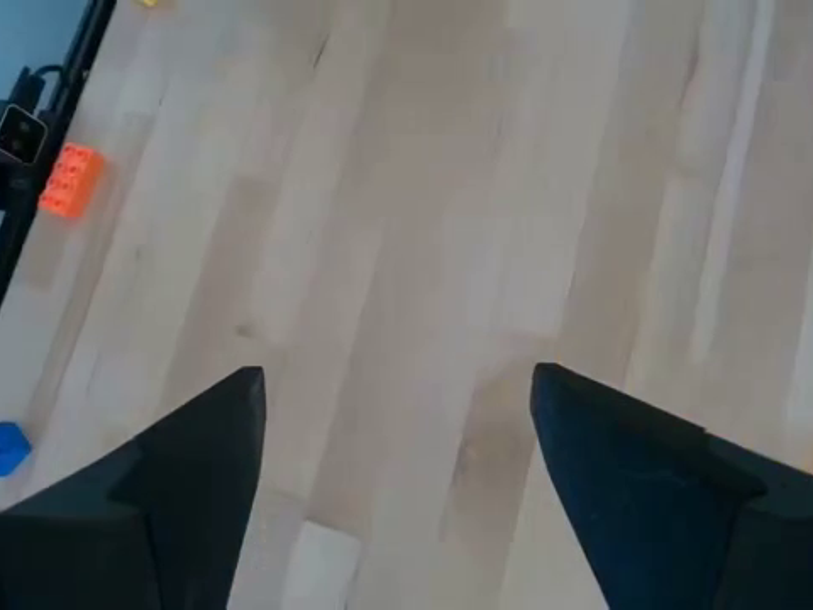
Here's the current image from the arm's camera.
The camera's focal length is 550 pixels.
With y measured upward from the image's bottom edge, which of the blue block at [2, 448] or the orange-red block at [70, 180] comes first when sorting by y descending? the orange-red block
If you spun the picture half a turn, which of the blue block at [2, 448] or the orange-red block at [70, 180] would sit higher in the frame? the blue block
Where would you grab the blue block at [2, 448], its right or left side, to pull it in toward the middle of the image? right
